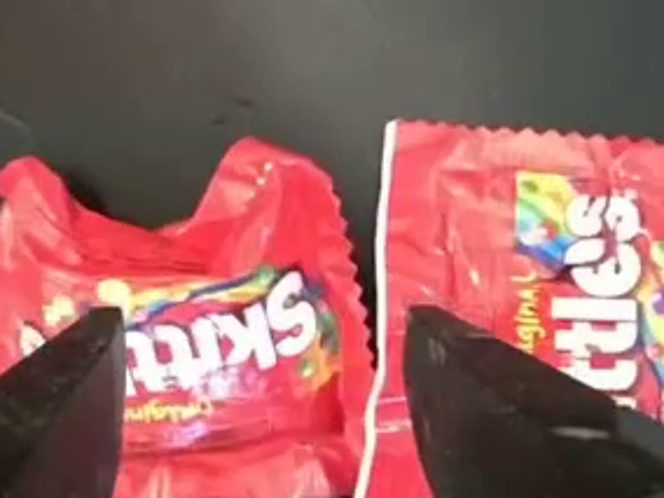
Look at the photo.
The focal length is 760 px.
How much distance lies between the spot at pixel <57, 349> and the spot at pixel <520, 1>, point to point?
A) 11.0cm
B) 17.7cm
A
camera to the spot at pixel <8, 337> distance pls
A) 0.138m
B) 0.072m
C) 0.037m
A
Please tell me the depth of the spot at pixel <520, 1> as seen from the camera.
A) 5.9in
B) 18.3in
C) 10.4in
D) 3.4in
A
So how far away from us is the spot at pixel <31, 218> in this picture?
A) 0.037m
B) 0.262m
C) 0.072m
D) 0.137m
D
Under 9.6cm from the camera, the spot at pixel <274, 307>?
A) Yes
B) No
B
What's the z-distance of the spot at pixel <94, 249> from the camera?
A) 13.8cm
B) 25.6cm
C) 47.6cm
A
